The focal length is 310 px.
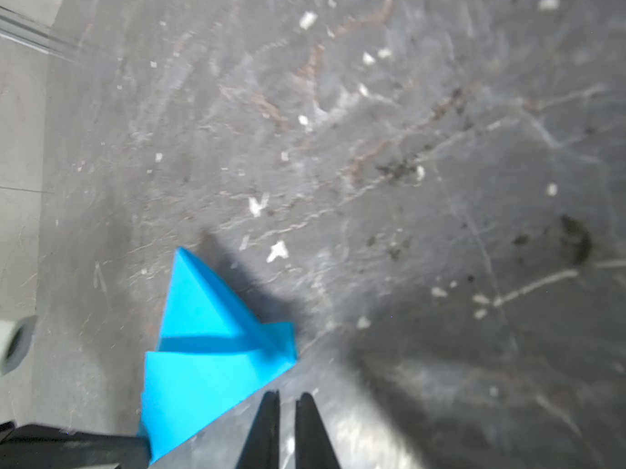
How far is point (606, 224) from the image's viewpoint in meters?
0.07

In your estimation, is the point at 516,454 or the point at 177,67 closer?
the point at 516,454

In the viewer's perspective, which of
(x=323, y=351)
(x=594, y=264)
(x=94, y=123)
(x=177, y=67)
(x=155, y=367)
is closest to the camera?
(x=594, y=264)

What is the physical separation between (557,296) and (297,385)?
8.9 cm

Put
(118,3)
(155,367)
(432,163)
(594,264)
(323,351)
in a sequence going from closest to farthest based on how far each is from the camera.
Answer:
1. (594,264)
2. (432,163)
3. (323,351)
4. (155,367)
5. (118,3)

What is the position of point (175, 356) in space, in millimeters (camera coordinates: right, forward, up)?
(-70, 150, -58)

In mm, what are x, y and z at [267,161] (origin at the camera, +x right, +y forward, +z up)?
(-21, 137, 31)

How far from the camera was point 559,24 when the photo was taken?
7.7 cm

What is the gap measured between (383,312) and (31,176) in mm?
741

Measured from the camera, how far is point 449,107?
0.297 ft

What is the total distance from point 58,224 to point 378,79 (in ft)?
1.58

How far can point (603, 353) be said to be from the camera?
0.07 m

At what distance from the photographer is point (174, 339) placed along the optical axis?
152 millimetres

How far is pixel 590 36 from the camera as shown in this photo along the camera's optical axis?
0.240 ft

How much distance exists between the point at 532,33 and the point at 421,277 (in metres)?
0.06

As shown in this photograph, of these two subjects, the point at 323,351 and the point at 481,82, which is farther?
the point at 323,351

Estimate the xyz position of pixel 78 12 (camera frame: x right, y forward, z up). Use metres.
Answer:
(-0.306, 0.373, 0.272)

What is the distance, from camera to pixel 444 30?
92 millimetres

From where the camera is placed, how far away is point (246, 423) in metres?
0.14

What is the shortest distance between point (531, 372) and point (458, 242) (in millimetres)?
33

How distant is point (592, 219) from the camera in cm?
7.2

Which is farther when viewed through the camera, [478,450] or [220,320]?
[220,320]

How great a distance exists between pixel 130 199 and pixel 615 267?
271 mm
